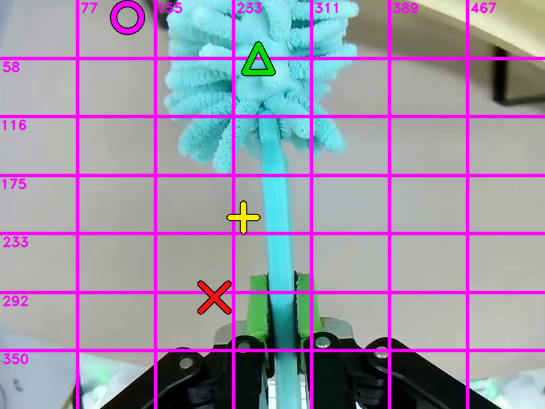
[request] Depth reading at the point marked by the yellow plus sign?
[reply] 376mm, roughly.
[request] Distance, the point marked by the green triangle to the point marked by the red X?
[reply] I'd say 315mm.
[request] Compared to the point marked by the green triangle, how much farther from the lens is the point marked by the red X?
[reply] The point marked by the red X is 267mm farther back.
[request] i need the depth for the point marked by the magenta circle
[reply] Maybe 330mm.
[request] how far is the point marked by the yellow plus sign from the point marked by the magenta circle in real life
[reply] About 255mm, straight-line.
